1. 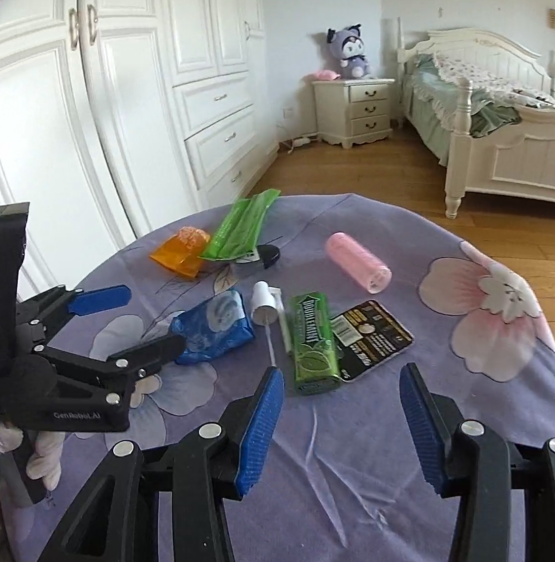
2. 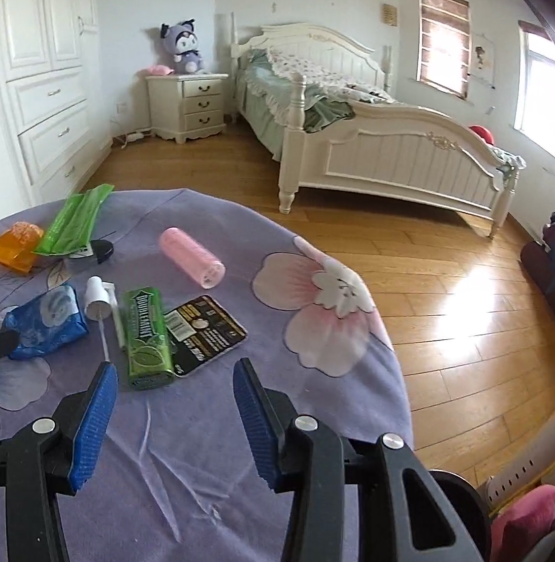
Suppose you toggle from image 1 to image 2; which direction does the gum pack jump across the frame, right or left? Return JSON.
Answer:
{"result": "left"}
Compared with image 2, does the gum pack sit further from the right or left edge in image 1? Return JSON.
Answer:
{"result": "left"}
